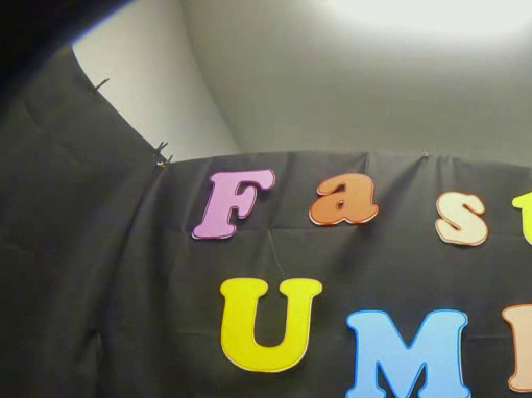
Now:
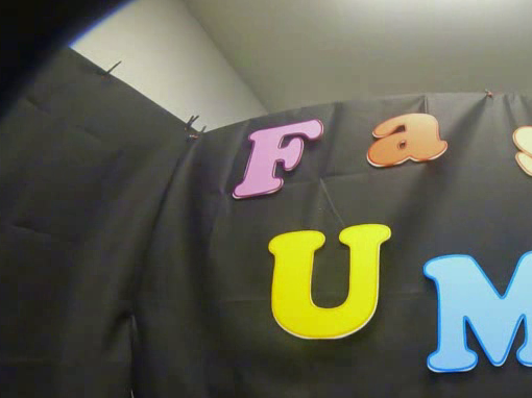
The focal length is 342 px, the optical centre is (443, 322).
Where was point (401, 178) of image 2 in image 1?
[336, 236]
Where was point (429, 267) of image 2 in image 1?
[351, 319]
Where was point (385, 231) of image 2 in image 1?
[318, 286]
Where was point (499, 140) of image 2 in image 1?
[425, 204]
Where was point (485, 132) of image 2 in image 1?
[414, 196]
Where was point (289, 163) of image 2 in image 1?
[242, 210]
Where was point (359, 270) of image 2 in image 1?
[294, 317]
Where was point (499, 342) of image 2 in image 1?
[403, 383]
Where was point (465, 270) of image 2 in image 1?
[380, 324]
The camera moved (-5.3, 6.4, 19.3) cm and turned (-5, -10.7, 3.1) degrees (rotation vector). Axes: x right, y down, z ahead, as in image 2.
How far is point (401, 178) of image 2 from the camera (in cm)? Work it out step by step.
Match in image 1: (336, 236)
Lens distortion: too large to triangulate
Depth ≈ 88.3 cm
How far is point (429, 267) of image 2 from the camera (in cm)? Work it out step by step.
Match in image 1: (351, 319)
Lens distortion: too large to triangulate
Depth ≈ 81.9 cm
